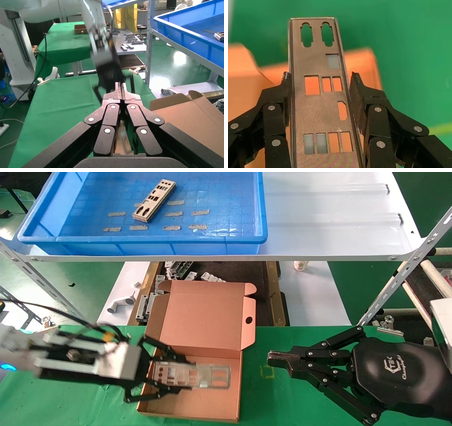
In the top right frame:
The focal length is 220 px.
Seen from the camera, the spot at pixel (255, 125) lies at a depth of 11.4 centimeters.
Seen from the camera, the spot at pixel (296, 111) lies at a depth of 15.2 centimeters.
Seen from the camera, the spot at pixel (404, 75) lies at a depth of 36.7 centimeters.
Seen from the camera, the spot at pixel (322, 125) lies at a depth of 15.0 centimeters.
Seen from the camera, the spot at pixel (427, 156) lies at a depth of 10.2 centimeters.
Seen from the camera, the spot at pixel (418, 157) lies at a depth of 10.9 centimeters.
